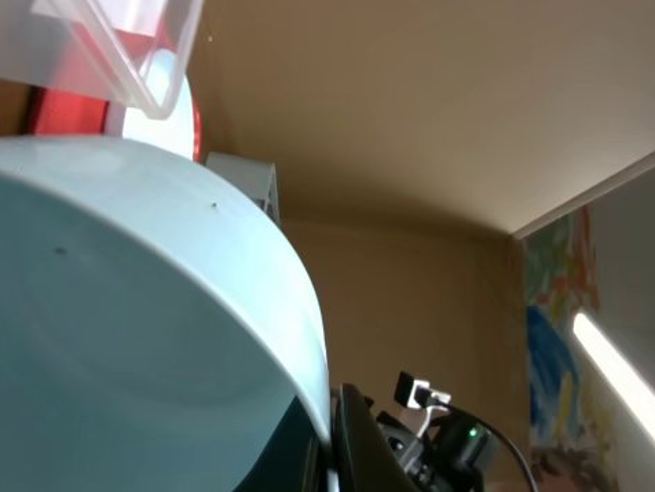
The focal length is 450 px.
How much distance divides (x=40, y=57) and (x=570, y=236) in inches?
127.87

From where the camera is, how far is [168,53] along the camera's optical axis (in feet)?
0.715

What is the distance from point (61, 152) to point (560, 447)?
10.563 feet

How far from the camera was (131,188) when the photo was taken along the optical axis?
7.6 cm

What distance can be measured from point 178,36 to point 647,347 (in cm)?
300.9

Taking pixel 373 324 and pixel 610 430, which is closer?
pixel 373 324

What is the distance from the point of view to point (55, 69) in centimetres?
19.3

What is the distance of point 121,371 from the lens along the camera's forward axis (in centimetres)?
14.7

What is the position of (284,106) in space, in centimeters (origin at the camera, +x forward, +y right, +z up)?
(76.5, -7.4, 23.8)

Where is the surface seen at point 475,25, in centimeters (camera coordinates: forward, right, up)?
(56.3, 18.8, 28.0)

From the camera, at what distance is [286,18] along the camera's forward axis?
23.08 inches

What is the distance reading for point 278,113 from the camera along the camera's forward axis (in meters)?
0.783

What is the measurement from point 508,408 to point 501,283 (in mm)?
318

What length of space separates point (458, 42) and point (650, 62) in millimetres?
258

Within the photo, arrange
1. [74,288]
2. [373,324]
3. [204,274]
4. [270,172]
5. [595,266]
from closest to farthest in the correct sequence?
[204,274], [74,288], [270,172], [373,324], [595,266]

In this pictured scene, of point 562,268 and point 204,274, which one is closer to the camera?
point 204,274

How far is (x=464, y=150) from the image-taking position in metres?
0.828

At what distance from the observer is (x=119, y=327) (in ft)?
0.470

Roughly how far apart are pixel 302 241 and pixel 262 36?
642mm

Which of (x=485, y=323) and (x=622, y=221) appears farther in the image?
(x=622, y=221)

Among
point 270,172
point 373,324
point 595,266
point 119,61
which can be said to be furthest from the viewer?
point 595,266

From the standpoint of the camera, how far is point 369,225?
117.1cm

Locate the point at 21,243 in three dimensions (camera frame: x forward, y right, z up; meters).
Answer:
(0.118, -0.081, 0.001)
